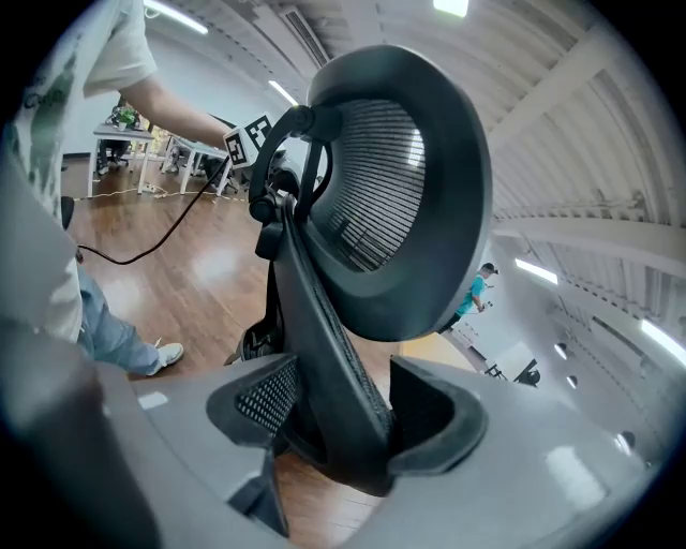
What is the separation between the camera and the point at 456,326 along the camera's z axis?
4.160m

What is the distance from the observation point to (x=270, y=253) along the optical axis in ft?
0.516

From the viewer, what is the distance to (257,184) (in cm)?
16.4

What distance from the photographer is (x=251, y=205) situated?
0.560ft

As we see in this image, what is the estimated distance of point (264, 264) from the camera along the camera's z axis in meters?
1.770

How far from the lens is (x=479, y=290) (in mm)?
1860

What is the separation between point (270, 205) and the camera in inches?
6.90
